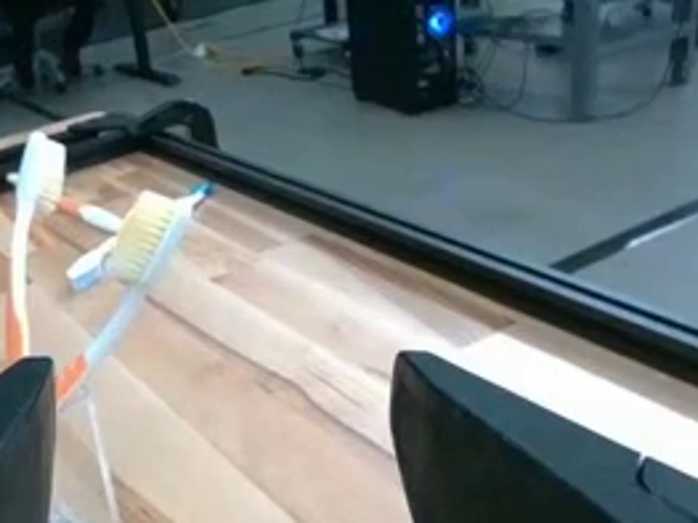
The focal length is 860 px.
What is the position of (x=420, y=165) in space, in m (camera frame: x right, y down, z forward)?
(0.236, -0.339, 3.187)

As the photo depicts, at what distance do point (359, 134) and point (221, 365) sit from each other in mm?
3202

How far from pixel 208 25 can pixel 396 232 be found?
15.868 ft

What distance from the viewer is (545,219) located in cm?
270.3

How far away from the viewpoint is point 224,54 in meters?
5.09

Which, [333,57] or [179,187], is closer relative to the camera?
[179,187]

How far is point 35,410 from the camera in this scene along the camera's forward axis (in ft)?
0.28

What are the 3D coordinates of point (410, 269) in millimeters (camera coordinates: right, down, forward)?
(33, 5, 535)

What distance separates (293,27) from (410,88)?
1.78 meters

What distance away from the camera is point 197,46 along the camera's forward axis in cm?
516.9

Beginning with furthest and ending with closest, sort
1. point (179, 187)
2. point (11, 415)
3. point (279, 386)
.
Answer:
point (179, 187) > point (279, 386) > point (11, 415)

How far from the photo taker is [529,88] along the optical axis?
3809 millimetres

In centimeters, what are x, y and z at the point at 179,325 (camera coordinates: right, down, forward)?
(-9.7, 3.6, 48.9)

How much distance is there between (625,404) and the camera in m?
0.40

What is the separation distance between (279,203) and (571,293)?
24.7cm

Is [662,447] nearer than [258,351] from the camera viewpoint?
Yes

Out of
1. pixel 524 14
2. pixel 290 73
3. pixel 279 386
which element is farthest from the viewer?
pixel 290 73

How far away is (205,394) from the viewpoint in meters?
0.42

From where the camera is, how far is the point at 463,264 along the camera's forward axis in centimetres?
51.3

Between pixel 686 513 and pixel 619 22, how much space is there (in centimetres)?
393.2

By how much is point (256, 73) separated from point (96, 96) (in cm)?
88.9

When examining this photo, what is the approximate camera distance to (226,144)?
11.903ft

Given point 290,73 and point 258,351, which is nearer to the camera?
point 258,351
